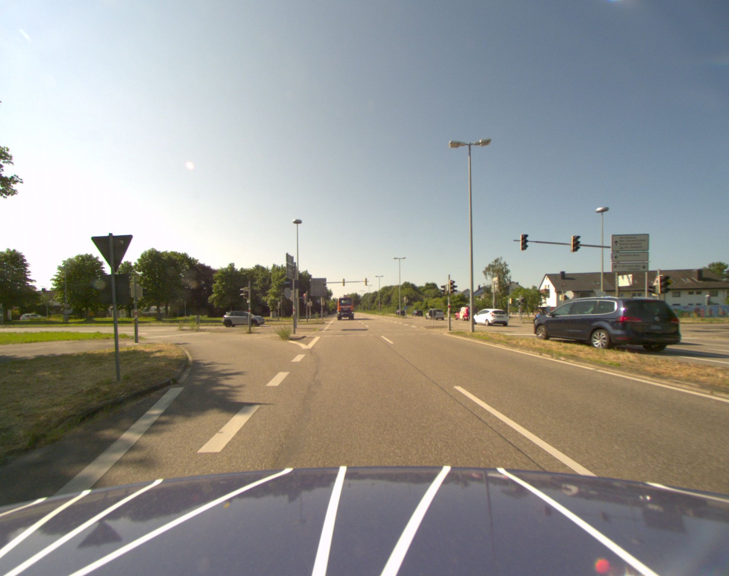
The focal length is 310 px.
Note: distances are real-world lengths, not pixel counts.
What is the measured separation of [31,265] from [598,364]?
69927 millimetres

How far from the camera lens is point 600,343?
1031cm

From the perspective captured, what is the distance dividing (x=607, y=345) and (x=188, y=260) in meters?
74.0

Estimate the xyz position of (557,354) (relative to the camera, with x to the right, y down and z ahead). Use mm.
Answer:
(5690, 2006, 9442)

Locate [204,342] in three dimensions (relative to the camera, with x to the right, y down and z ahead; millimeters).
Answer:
(-9007, 3055, 16317)

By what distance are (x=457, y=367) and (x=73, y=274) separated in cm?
6049

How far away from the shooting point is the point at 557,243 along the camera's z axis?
77.6 feet

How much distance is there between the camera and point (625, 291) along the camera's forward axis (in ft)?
254

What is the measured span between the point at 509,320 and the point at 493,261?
1870 inches

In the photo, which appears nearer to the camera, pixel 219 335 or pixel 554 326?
pixel 554 326

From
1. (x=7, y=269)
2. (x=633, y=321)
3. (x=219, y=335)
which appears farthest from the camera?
(x=7, y=269)

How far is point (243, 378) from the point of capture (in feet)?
23.7

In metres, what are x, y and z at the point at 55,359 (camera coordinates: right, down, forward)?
(-11.54, 2.63, 10.41)

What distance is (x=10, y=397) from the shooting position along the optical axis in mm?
5241

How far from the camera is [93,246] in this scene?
5.77 metres

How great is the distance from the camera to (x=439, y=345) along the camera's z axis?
43.0 feet

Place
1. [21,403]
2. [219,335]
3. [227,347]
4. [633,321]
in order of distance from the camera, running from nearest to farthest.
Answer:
[21,403], [633,321], [227,347], [219,335]

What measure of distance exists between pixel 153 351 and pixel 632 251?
30.3 m

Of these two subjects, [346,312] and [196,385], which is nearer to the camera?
[196,385]

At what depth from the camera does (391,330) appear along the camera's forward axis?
2223 cm

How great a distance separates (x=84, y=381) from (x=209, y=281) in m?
66.5

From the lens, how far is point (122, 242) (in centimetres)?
581

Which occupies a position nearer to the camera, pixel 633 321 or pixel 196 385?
pixel 196 385
